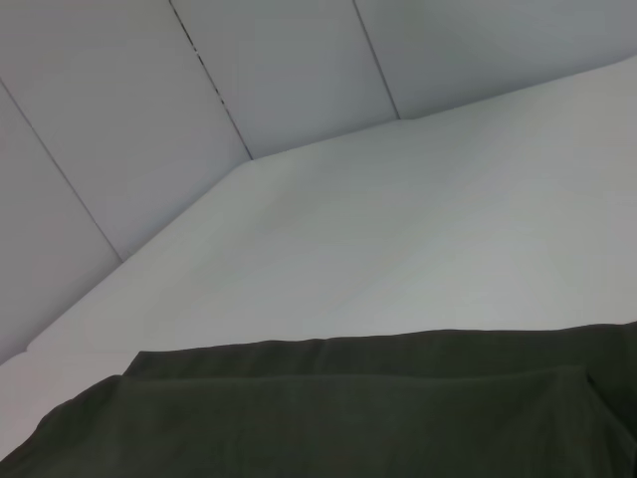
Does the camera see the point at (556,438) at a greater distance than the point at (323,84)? No
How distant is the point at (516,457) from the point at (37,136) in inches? 33.9in
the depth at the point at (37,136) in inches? 37.0in
